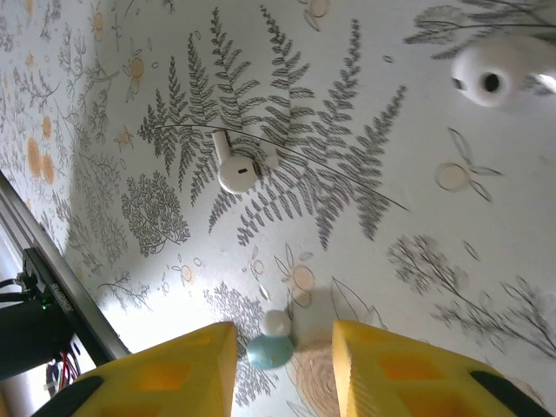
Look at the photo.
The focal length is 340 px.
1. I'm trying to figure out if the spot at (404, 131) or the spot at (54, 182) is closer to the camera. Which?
The spot at (404, 131)
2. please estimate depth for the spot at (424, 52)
0.097 meters
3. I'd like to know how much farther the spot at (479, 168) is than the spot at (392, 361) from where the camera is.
0.021 meters
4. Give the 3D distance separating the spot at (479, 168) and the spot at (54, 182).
0.343 meters
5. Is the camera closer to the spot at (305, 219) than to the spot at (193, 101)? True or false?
True
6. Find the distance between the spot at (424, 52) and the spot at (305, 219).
0.068 meters
